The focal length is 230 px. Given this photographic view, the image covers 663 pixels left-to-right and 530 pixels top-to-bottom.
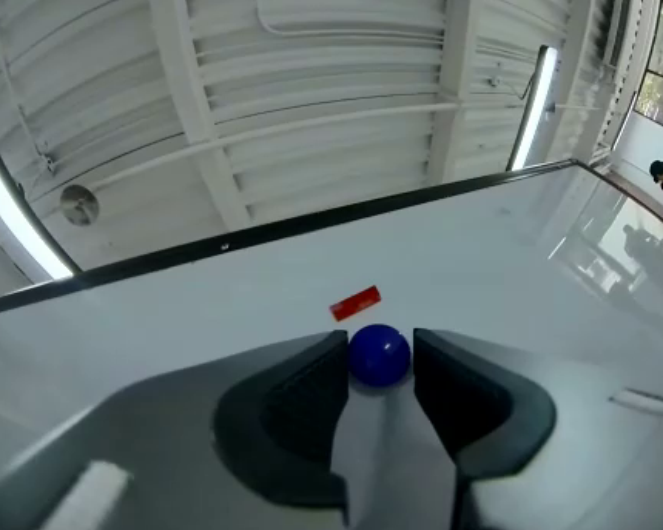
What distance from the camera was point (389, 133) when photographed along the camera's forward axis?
1342 mm

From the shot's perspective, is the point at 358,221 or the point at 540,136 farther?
the point at 540,136

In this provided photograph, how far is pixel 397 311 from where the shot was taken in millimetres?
121

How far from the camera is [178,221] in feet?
4.590

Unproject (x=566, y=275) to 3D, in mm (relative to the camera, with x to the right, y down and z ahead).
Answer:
(164, 16, 117)

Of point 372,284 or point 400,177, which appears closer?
point 372,284

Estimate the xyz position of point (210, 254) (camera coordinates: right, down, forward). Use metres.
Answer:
(-0.083, -0.005, 0.157)

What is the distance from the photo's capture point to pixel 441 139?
53.02 inches

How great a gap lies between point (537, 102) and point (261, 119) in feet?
5.984

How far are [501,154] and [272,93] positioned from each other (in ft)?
7.220

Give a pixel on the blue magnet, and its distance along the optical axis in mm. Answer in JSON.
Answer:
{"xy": [381, 356], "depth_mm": 97}

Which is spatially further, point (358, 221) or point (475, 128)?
point (475, 128)

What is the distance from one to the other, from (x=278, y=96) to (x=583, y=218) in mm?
1324

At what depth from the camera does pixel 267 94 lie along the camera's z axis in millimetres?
1001

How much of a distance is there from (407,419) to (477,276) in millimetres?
92

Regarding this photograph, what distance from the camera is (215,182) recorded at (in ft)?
3.652

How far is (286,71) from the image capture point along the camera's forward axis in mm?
930

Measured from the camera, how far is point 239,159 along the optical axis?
1.234 metres
